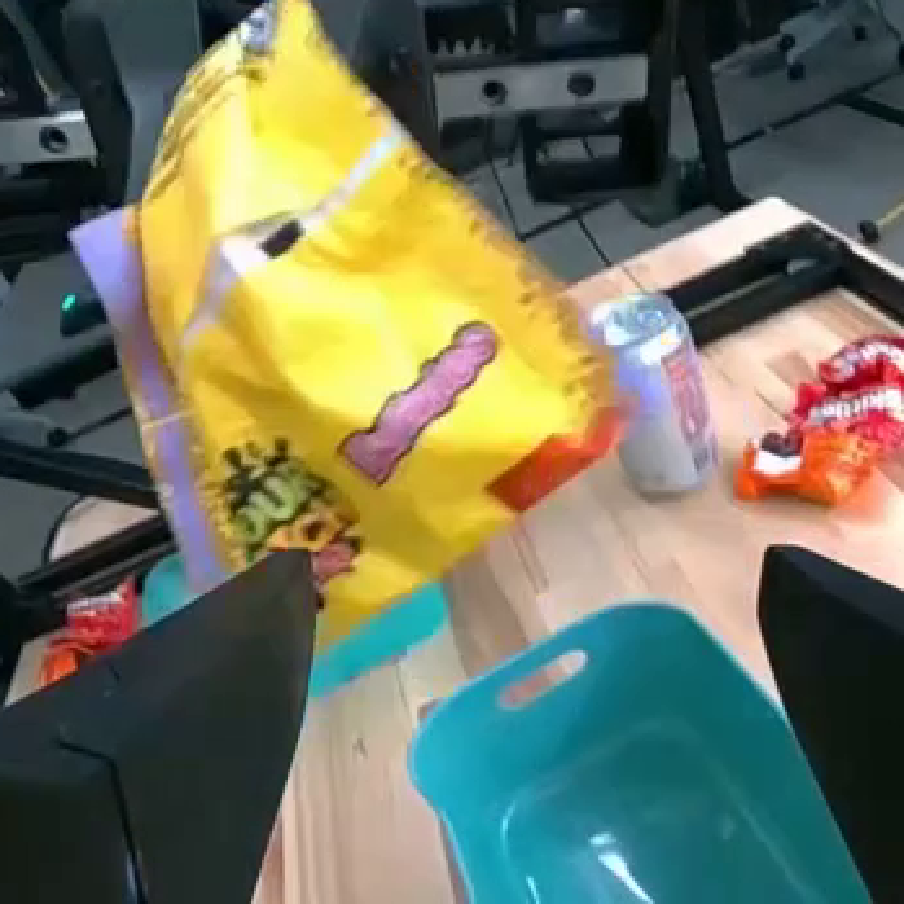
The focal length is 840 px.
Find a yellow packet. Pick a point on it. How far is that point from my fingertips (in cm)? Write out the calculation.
Where the fingertips would meet: at (550, 581), depth ≈ 10.9 cm
Yellow packet: at (382, 384), depth ≈ 10.7 cm
Forward = object depth - fingertip depth = 10.7 - 10.9 = -0.2 cm
Right of the fingertips ≈ -2.2 cm
Down from the fingertips ≈ -2.5 cm
Total distance = √(forward² + right² + down²) = √((-0.2)² + (-2.2)² + (-2.5)²) = 3.3 cm
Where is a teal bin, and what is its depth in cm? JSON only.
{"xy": [617, 788], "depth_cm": 40.9}
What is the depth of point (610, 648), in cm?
40.4
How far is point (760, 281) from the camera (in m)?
0.694
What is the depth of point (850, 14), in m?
3.385
